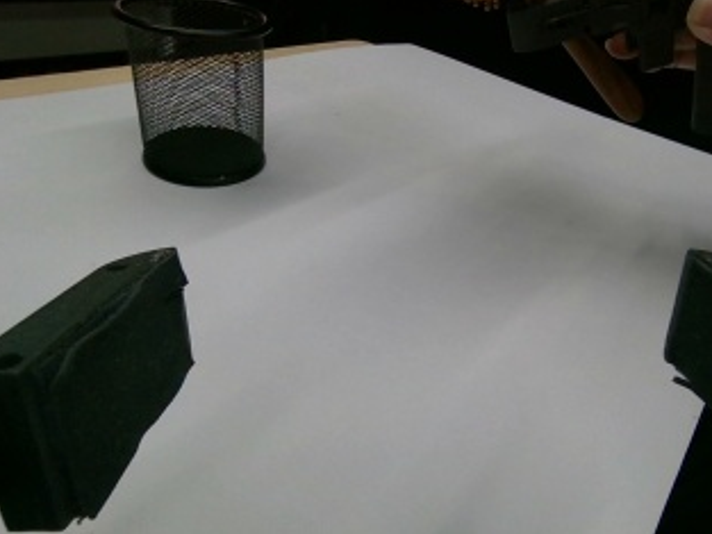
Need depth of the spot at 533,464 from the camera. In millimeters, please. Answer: Roughly 199 millimeters.
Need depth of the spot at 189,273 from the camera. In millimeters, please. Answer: Roughly 268 millimeters.
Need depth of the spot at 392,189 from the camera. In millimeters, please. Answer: Roughly 367 millimeters.
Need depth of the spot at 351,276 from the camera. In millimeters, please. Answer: Roughly 282 millimeters.
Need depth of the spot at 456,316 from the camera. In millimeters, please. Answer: Roughly 264 millimeters.
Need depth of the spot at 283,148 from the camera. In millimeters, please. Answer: Roughly 395 millimeters.
